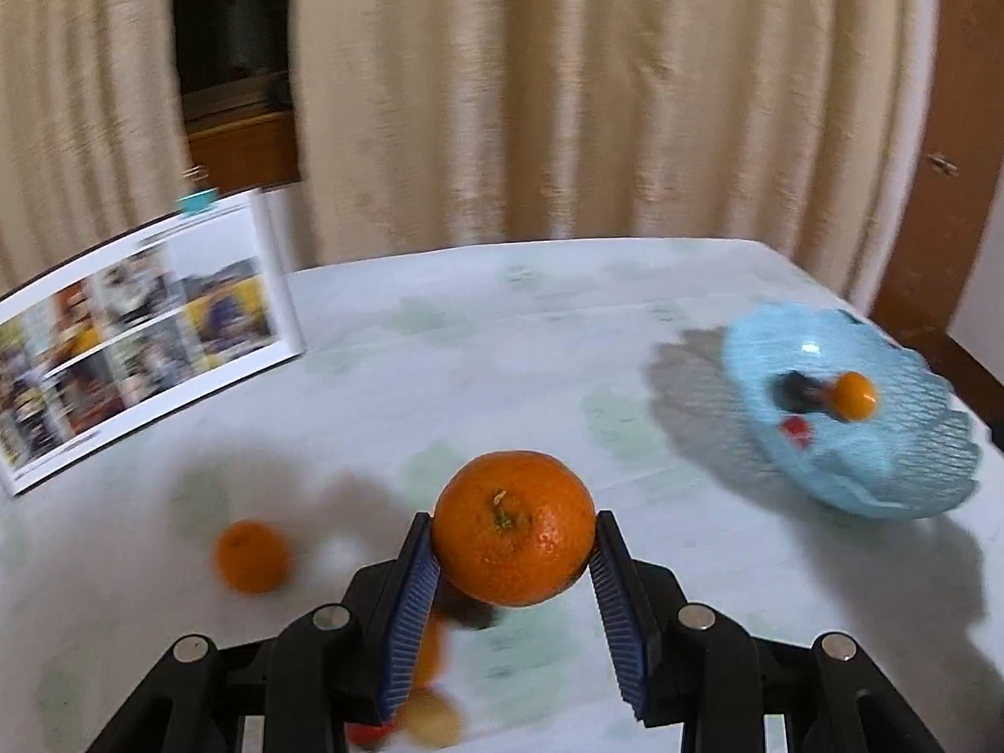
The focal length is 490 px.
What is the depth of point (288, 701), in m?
0.055
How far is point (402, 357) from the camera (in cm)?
36.9
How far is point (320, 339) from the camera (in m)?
0.386
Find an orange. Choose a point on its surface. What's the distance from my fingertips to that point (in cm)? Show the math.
Where the fingertips would meet: pixel (513, 528), depth ~ 13.1 cm
Orange: pixel (516, 522), depth ~ 10.1 cm
Forward = object depth - fingertip depth = 10.1 - 13.1 = -3.0 cm
Right of the fingertips ~ 0.1 cm
Down from the fingertips ~ -0.9 cm
Total distance = sqrt(forward**2 + right**2 + down**2) = sqrt((-3.0)**2 + 0.1**2 + (-0.9)**2) = 3.1 cm
